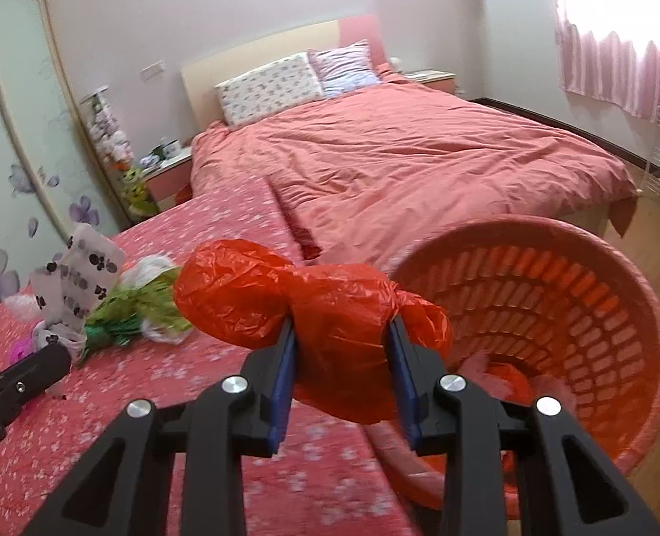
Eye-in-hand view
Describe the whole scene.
In a bedroom, a black gripper is holding a thin red plastic bag near a reddish basket. More crumpled bags lie on a pink floral cloth to the left. Behind them is a bed with a wrinkled coral-pink cover and two pillows, near a window with a pink curtain.

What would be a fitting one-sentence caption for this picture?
A gripper holds a crumpled plastic bag beside a basket in a bedroom.

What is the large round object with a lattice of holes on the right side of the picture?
A plastic basket

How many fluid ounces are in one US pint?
16 fluid ounces

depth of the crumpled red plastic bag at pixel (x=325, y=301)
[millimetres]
Approx. 110 millimeters

